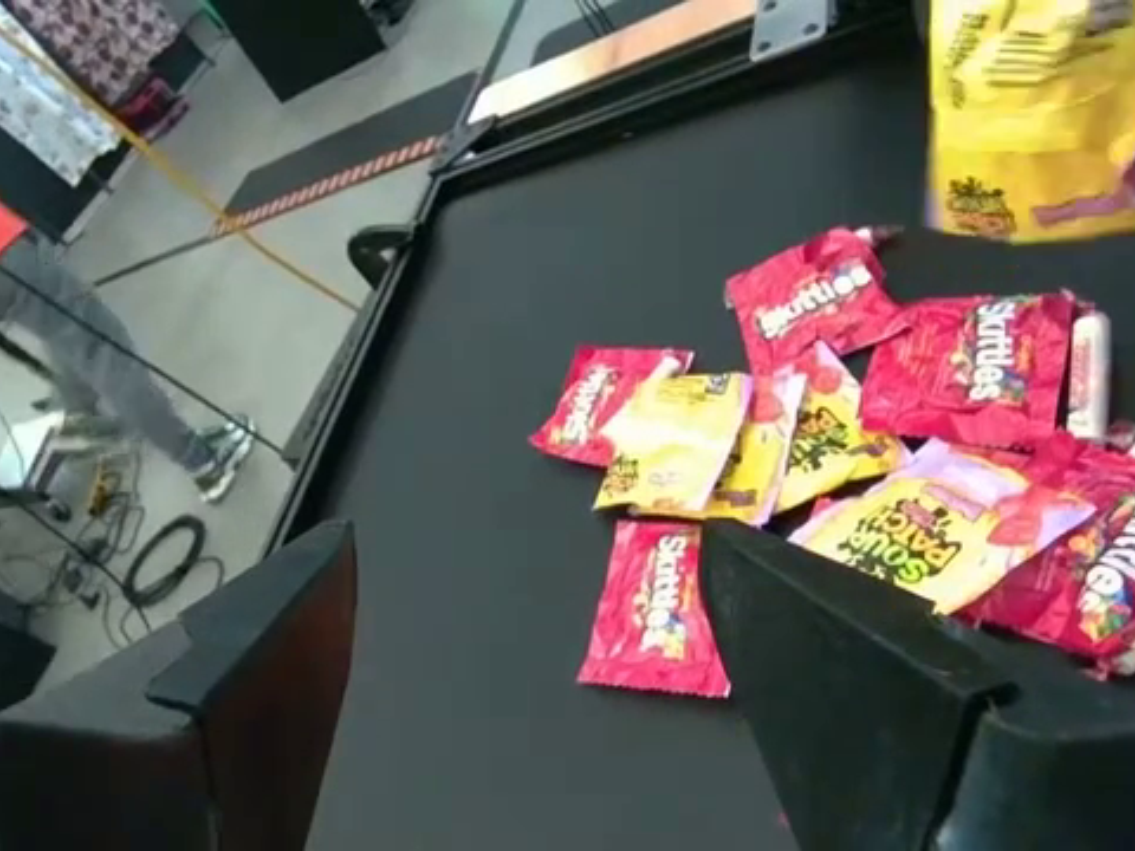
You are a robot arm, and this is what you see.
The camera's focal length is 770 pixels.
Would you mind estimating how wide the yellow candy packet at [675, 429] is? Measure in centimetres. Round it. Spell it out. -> seven centimetres
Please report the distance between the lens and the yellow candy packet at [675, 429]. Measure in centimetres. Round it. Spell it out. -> thirty-eight centimetres
